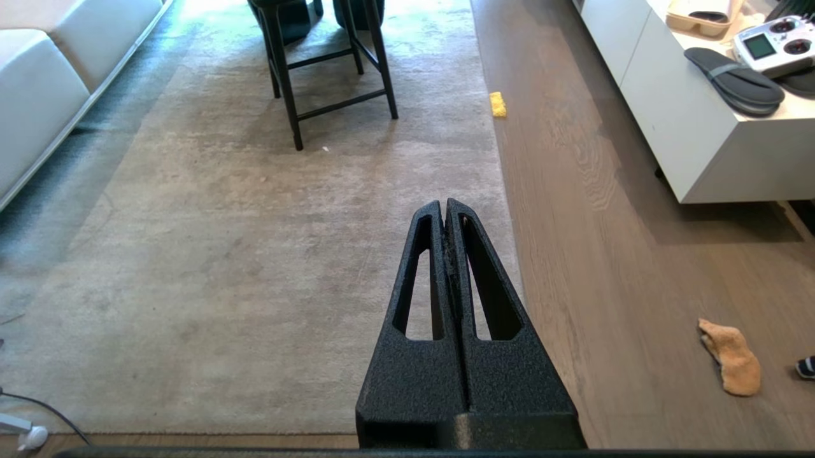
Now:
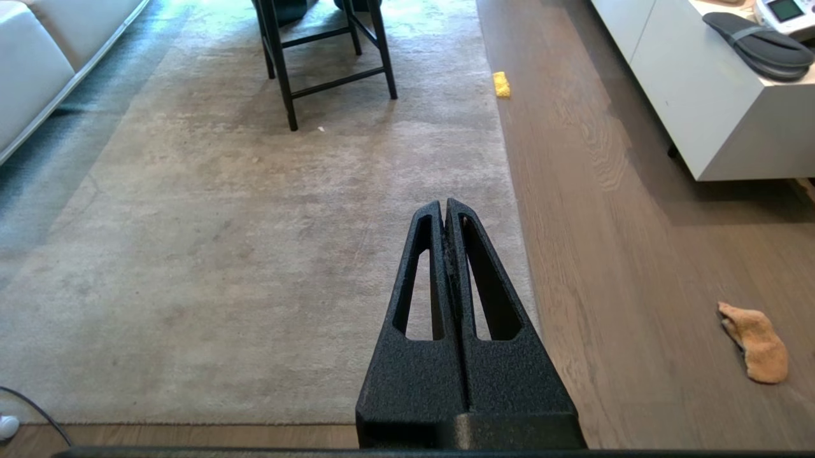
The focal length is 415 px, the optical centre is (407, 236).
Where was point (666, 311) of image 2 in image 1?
[650, 327]
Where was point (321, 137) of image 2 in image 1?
[326, 156]
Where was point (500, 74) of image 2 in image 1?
[497, 94]
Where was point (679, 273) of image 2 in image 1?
[662, 290]
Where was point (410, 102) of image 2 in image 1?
[410, 122]
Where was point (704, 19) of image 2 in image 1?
[686, 54]
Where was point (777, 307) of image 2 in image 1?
[753, 323]
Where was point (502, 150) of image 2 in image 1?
[498, 170]
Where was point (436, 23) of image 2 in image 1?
[435, 42]
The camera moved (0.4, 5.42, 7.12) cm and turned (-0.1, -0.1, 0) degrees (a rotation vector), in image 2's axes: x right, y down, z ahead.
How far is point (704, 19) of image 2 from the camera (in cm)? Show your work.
Same point in image 1: (686, 54)
Lens distortion: small
With the camera's turn undone = (686, 54) rotated by (0.1, 0.1, 0) degrees = (687, 53)
Disparity in y = 53 - 19 = 34 px
Pixels from centre = 53 - 236 = -183 px
Depth = (focal length × move down - pixels from centre × move ahead) / disparity = (415 × 5.42 - (-183) × 7.12) / 34 = (2249.3 - (-1302.96)) / 34 = 3552.26 / 34 = 104.5 cm
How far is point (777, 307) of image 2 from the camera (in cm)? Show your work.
Same point in image 1: (753, 323)
Lens distortion: small
With the camera's turn undone = (753, 323) rotated by (0.1, 0.1, 0) degrees = (754, 322)
Disparity in x = 754 - 777 = -23 px
Pixels from centre = 754 - 407 = 347 px
Depth = (focal length × move right - pixels from centre × move ahead) / disparity = (415 × 0.4 - 347 × 7.12) / (-23) = (166 - 2470.64) / (-23) = -2304.64 / (-23) = 100.2 cm
